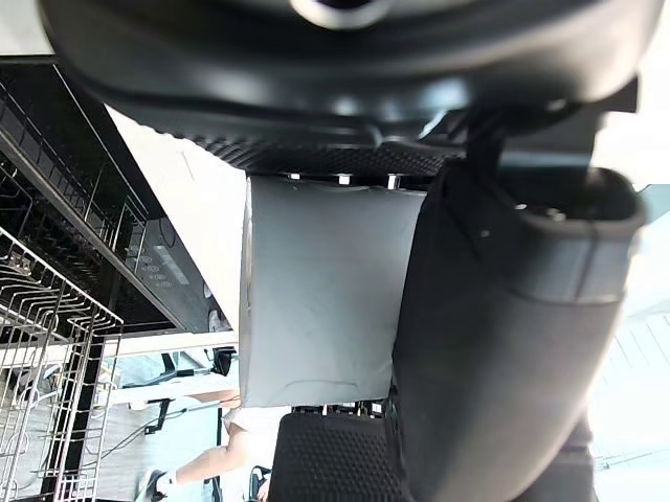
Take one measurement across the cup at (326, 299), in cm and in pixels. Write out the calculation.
Real size ≈ 6.0 cm
Edge pixels: (319, 405), (335, 183)
Apparent size = sqrt((335 - 319)^2 + (405 - 183)^2) = 223 px
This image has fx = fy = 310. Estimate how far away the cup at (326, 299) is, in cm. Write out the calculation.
Distance from the camera = focal length * real size / apparent size = 310 * 6.0 / 223 = 8.3 cm
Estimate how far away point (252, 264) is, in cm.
7.6
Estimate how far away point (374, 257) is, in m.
0.082
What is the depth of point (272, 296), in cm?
7.8
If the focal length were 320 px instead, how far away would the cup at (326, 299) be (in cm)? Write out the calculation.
Distance from the camera = focal length * real size / apparent size = 320 * 6.0 / 223 = 8.6 cm
